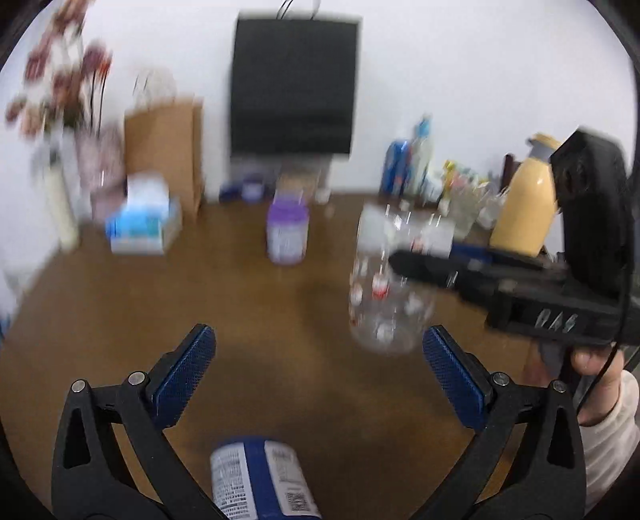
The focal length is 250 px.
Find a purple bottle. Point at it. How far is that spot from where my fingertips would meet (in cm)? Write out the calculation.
Where the fingertips would meet: pixel (317, 318), depth: about 13.1 cm
Purple bottle: pixel (287, 217), depth: about 34.4 cm
Forward = object depth - fingertip depth = 34.4 - 13.1 = 21.3 cm
Right of the fingertips: about -4.3 cm
Down from the fingertips: about -8.7 cm
Distance = sqrt(forward^2 + right^2 + down^2) = sqrt(21.3^2 + (-4.3)^2 + (-8.7)^2) = 23.4 cm
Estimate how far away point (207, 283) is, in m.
0.33
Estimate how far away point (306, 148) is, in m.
0.47
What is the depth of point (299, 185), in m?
0.55
